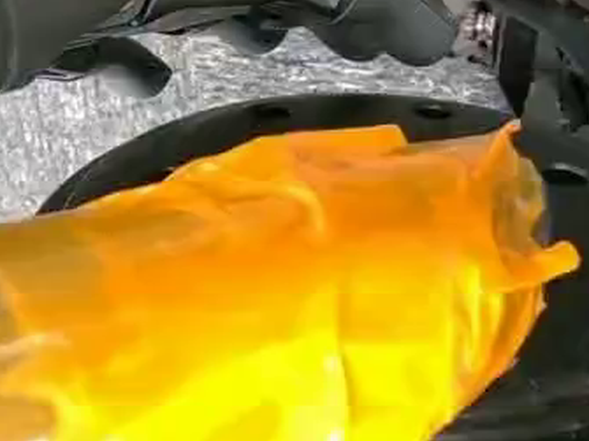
What depth would a depth sensor at the camera report for the surface at (x=222, y=62)? No need to be exact. Don't use digits.
Seventy-eight centimetres.

distance from the surface at (x=222, y=62) to the surface at (x=0, y=164)? No need to be exact. Don't use digits.
Thirty-eight centimetres.

How far is the surface at (x=516, y=392) away from the surface at (x=570, y=218)? No need to be exact. Don't use digits.
Four centimetres.

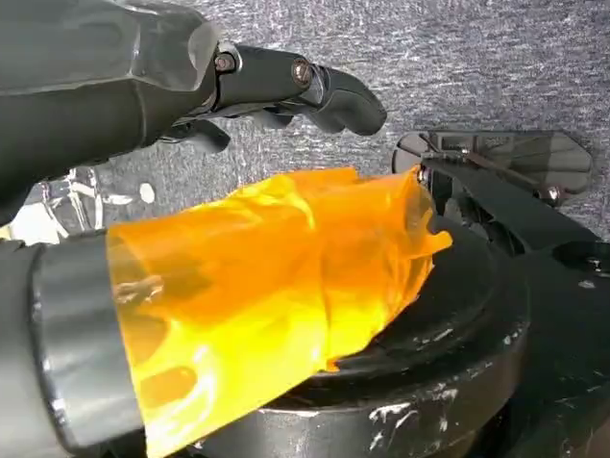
What depth would a depth sensor at the camera report for the surface at (x=596, y=209)? No need to be exact. Don't use digits.
Fifty-seven centimetres.

distance from the surface at (x=587, y=311) to the surface at (x=111, y=195)? No need to be exact. Don't use digits.
One hundred five centimetres.

How far is the surface at (x=468, y=394) away from the surface at (x=559, y=63)? No need to be exact. Don't use digits.
Fifty-nine centimetres.

